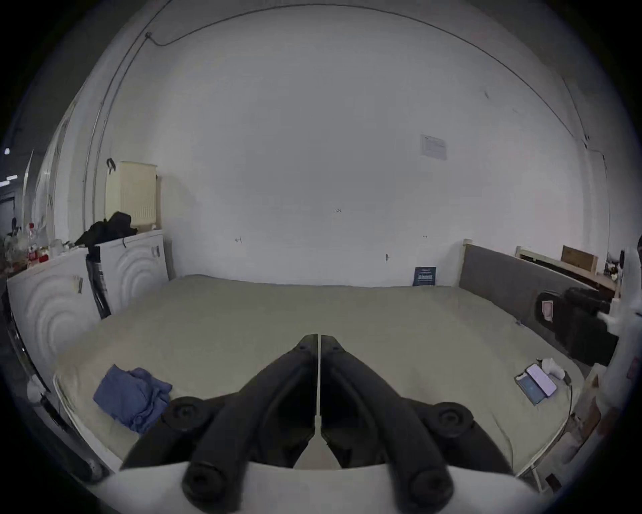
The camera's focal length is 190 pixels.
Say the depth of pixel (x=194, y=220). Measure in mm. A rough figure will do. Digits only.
1137

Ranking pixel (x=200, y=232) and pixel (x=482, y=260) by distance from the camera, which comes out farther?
pixel (x=200, y=232)

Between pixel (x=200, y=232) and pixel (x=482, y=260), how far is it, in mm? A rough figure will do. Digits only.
1879

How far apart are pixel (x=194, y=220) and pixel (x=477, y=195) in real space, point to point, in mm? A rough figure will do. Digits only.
2109

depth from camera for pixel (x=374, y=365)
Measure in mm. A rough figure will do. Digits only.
494

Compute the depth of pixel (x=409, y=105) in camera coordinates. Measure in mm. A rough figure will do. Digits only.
951

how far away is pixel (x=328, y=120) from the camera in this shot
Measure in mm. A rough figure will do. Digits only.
995

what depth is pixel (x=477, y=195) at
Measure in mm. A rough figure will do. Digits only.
1079

